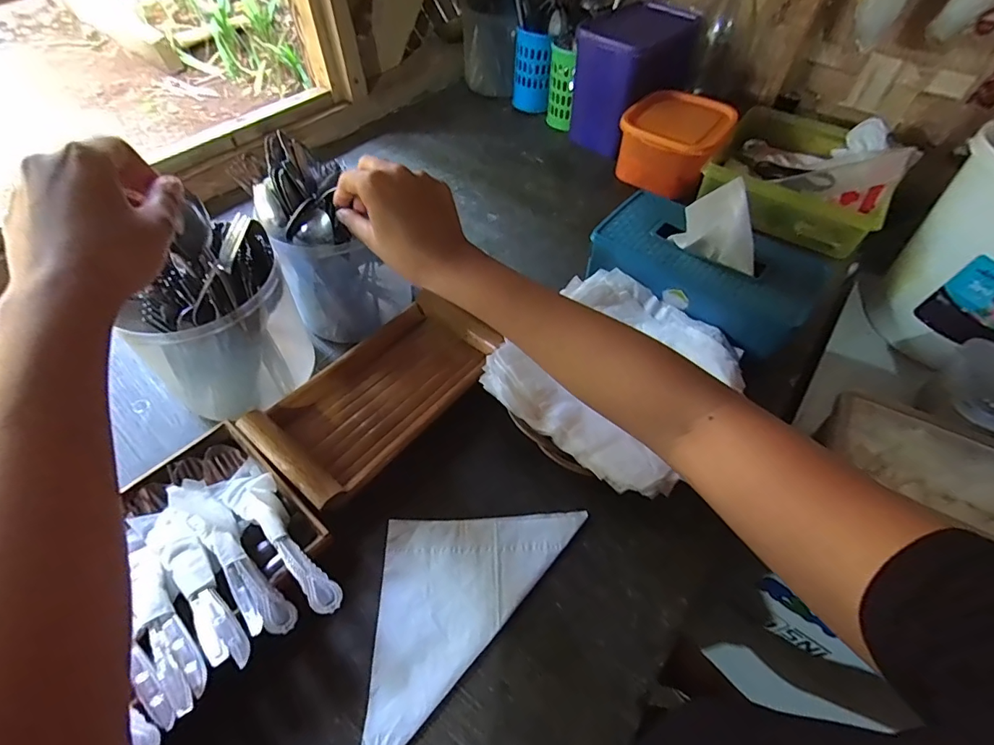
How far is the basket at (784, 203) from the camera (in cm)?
70.7
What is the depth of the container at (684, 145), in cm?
72.6
